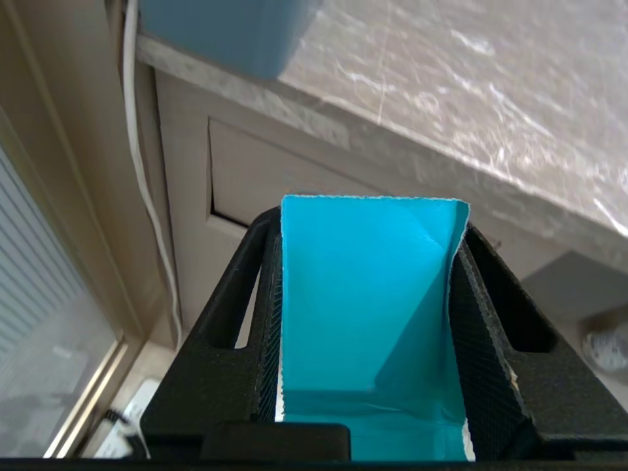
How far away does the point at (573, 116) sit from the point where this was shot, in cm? 32.2 cm.
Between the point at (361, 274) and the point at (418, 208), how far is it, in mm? 22 mm.
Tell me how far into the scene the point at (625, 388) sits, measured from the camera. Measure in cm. 70.7 cm.
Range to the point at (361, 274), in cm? 10.8 cm.
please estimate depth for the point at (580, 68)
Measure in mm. 362 mm.
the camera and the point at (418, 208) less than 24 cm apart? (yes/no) Yes.
